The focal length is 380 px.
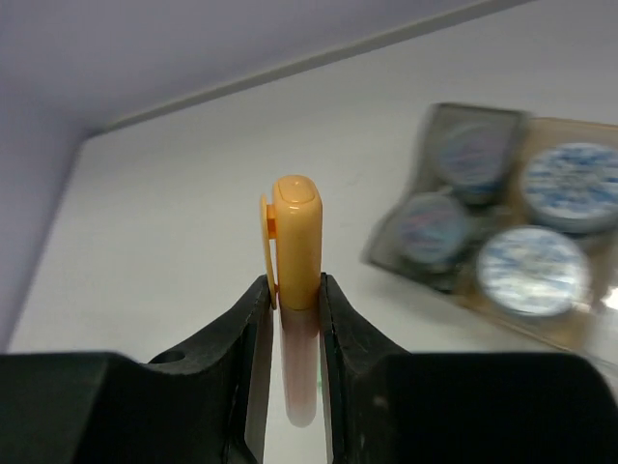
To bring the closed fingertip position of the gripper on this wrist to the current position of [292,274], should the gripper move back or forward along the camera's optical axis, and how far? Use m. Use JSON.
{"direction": "back", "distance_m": 0.029}

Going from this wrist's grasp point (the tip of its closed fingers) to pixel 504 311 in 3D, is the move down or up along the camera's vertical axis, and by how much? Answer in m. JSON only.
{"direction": "down", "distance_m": 0.031}

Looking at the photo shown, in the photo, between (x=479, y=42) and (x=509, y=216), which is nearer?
(x=509, y=216)

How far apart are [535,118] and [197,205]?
16.84 inches

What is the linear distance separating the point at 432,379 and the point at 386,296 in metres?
0.341

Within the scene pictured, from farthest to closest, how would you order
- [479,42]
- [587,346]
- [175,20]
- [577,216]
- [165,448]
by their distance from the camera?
[175,20], [479,42], [587,346], [577,216], [165,448]

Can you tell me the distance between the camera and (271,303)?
0.112 meters

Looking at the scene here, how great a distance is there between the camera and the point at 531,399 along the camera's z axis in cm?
3.1

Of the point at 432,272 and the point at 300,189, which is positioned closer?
the point at 300,189

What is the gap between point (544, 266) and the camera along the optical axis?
0.798 ft

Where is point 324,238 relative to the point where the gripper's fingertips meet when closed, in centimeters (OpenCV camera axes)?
(2.1, -1.5, 27.2)

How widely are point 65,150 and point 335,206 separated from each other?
680 millimetres

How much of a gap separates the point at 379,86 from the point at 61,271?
61.7 centimetres

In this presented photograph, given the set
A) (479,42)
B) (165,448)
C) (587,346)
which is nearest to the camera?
(165,448)

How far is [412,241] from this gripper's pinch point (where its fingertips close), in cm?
18.3

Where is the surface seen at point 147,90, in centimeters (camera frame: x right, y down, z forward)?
(-30.7, -27.0, 71.0)

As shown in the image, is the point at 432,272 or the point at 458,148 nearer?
the point at 432,272

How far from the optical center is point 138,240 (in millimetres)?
591

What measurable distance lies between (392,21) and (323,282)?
1.586ft

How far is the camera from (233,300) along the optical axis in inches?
17.92

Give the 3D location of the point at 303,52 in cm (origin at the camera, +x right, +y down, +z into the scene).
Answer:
(-1.1, -27.4, 57.2)

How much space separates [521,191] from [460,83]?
0.187 metres

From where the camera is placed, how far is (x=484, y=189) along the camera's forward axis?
0.310 m

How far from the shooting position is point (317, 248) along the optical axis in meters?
0.119

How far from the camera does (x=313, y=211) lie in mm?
111

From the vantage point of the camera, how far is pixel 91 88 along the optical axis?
72.8cm

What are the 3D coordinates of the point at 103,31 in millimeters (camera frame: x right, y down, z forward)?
(-320, -314, 583)
